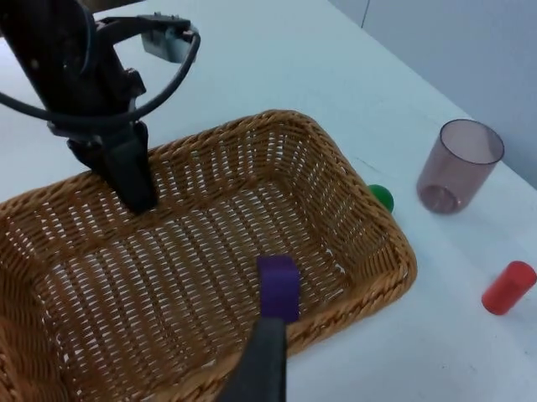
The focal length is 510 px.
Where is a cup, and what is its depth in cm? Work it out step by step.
Position in the image: (461, 164)
Edges: (439, 213), (480, 123)
Apparent span = √((480 − 439)² + (213 − 123)²) = 99 px
True span ≈ 11.3 cm
Depth = focal length × true span ÷ apparent span = 510 × 11.3 ÷ 99 = 58.2 cm
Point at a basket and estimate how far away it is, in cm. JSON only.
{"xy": [369, 243], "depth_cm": 46.4}
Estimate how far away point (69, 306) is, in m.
0.48
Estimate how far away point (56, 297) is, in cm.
48.1
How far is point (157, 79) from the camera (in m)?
0.72
